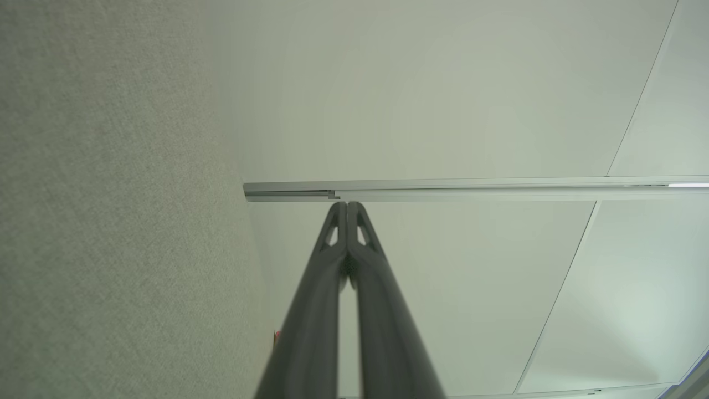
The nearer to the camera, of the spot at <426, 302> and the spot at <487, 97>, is the spot at <487, 97>.
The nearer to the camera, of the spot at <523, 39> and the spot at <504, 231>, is the spot at <523, 39>.
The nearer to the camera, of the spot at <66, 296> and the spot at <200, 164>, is the spot at <66, 296>.
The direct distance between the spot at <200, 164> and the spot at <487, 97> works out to 62.5 centimetres.
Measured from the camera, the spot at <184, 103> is 26.8 centimetres away.
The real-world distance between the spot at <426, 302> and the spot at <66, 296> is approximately 95.3 centimetres.
